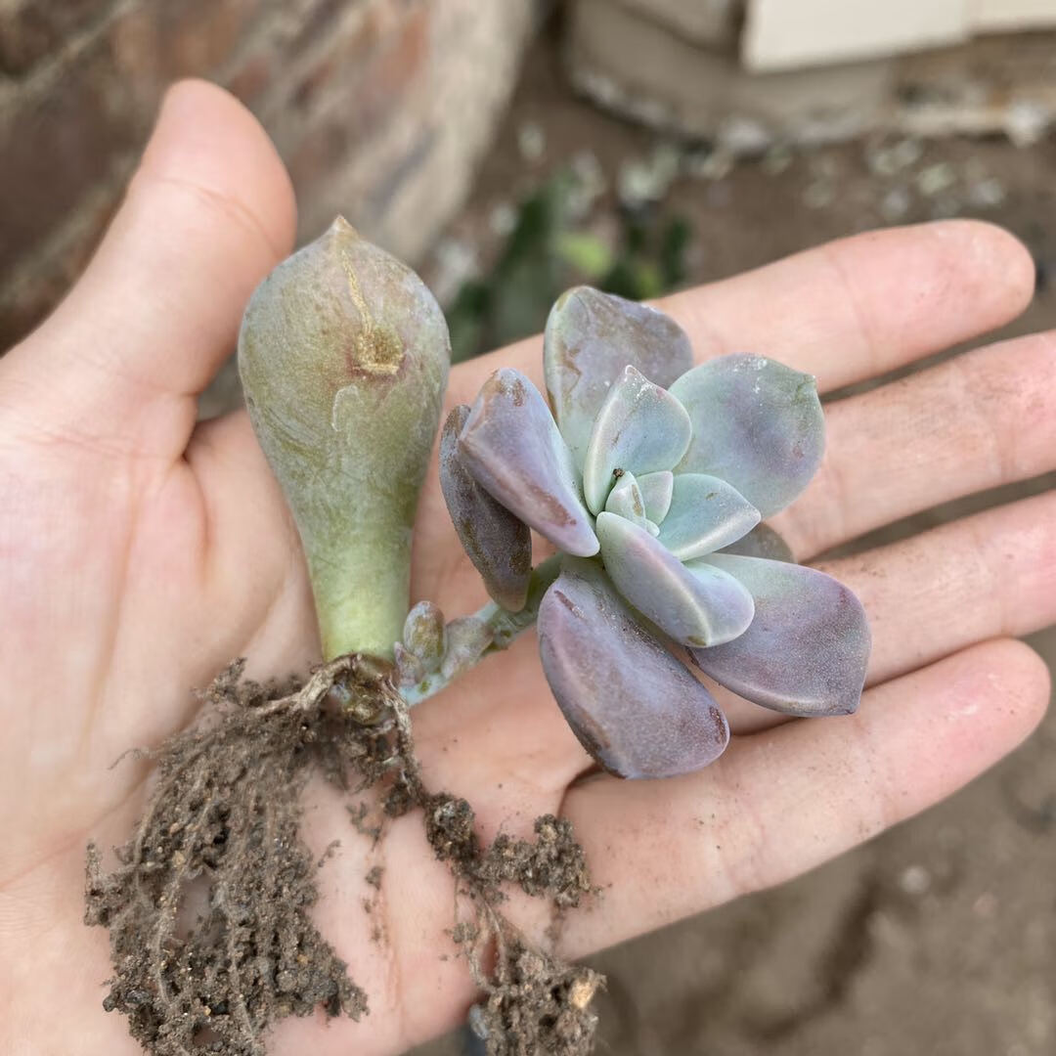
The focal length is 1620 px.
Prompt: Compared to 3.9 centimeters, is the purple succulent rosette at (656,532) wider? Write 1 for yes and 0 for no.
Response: 1

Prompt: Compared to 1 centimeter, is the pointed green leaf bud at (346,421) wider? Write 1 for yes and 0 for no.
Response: 1

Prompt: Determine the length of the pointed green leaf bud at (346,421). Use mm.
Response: ~55 millimeters

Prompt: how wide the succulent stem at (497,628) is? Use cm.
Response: ~0.6 centimeters

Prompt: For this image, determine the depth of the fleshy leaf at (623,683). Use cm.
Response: ~18.5 centimeters

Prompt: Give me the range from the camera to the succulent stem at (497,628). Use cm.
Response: ~20.4 centimeters

